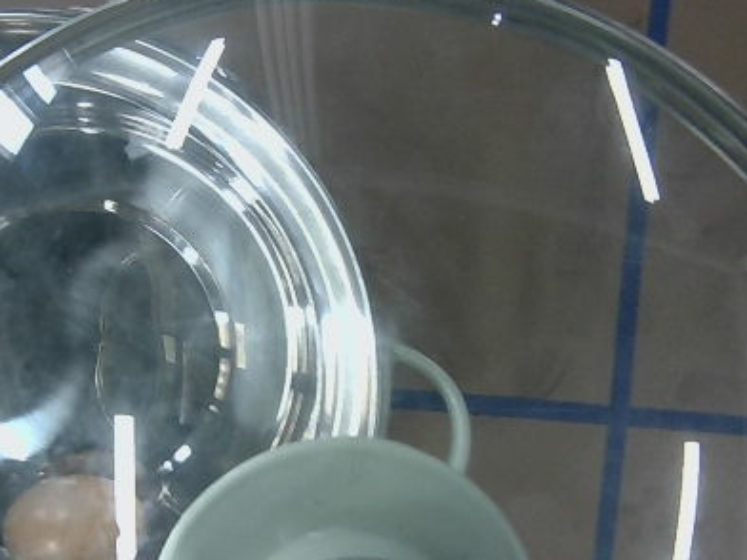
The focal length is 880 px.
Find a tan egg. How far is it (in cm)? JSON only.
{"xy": [58, 530], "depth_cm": 28.1}
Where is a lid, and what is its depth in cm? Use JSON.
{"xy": [92, 294], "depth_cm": 27.7}
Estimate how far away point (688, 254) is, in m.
0.430
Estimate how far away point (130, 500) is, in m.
0.296
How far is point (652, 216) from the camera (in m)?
0.422
